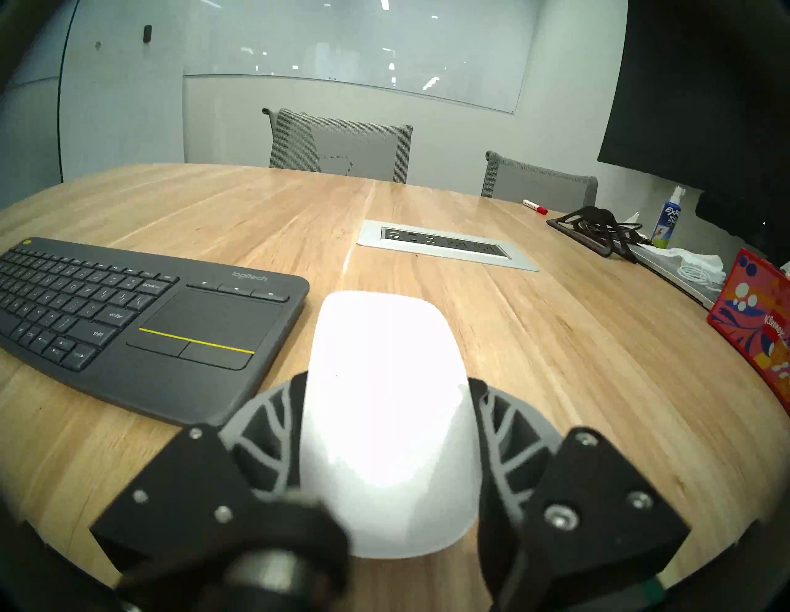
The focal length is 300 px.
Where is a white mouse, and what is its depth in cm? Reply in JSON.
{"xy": [390, 447], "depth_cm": 8.6}
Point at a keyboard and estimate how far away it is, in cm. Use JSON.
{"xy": [231, 313], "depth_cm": 18.6}
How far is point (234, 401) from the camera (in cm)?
13.6
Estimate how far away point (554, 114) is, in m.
1.713
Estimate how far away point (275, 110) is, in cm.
229.7
